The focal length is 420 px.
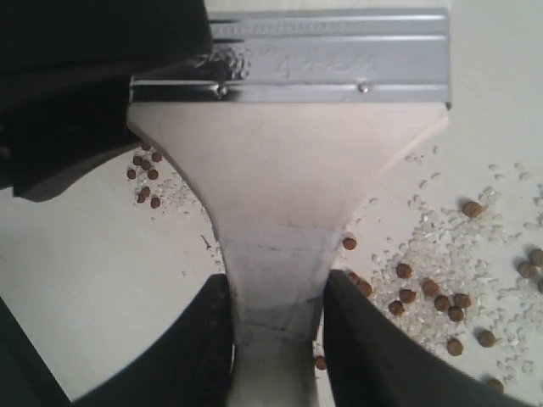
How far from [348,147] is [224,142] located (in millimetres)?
27

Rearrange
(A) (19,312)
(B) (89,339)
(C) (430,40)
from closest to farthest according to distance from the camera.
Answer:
1. (C) (430,40)
2. (B) (89,339)
3. (A) (19,312)

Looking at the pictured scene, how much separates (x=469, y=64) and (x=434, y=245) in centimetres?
9.3

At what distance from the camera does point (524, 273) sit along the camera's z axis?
0.198 metres

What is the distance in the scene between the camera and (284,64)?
93 mm

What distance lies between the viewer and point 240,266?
9.5 centimetres

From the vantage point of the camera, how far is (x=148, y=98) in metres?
0.095

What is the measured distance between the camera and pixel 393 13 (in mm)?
91

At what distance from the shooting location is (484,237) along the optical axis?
0.207 meters

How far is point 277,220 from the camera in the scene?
9.3 centimetres

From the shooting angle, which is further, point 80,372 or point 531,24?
point 80,372

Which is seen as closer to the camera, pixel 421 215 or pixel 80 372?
pixel 421 215

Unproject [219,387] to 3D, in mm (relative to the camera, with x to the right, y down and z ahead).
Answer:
(-11, 44, 93)

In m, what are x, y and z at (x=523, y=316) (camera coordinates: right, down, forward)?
(0.120, 0.061, 0.199)

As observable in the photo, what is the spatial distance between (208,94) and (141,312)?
28.1 centimetres

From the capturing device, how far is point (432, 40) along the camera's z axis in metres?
0.090

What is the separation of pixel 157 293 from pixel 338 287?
24.9 centimetres

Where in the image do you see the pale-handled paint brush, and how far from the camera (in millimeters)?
(288, 170), 92 millimeters
